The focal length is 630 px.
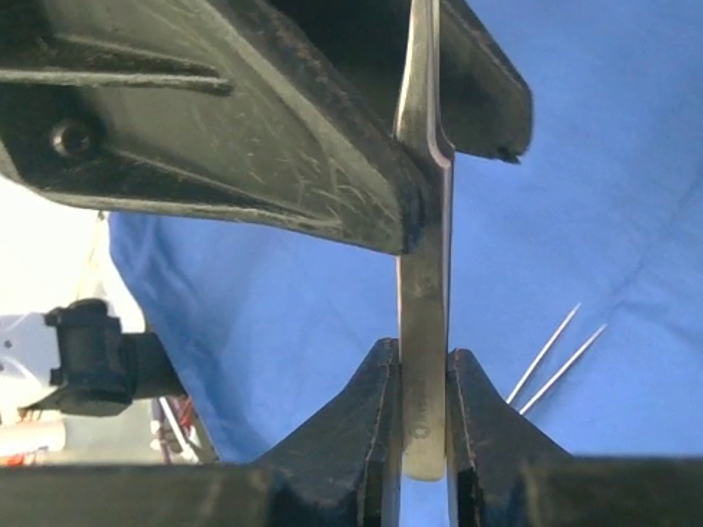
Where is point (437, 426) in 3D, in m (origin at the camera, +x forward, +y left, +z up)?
(0.122, -0.017, -0.033)

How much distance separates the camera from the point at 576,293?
31.9 cm

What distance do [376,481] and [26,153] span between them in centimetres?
9.0

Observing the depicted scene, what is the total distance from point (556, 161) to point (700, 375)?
13.6 centimetres

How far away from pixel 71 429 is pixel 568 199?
28.52 inches

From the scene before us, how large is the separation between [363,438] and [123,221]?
696 millimetres

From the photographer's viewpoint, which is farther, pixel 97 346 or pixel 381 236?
pixel 97 346

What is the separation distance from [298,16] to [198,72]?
1.58 inches

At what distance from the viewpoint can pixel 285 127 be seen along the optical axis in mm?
97

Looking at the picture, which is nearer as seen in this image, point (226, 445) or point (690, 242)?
point (690, 242)

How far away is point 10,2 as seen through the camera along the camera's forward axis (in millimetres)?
115

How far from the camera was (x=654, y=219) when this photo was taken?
0.289m

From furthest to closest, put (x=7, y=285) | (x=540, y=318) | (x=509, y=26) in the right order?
(x=7, y=285)
(x=509, y=26)
(x=540, y=318)

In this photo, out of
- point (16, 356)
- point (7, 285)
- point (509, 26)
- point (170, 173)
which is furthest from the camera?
point (7, 285)

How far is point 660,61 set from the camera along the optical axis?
11.52 inches

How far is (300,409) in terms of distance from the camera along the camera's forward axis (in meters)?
0.497

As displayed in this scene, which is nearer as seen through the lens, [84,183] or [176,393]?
[84,183]

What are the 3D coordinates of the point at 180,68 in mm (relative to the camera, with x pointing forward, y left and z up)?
(104, 26, 31)

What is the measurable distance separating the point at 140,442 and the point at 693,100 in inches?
25.21

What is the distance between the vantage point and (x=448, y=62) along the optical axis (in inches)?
4.50

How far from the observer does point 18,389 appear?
1.624 ft

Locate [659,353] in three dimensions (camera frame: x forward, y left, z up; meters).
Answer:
(0.282, -0.149, -0.043)

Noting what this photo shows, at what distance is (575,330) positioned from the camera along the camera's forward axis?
31.8 cm
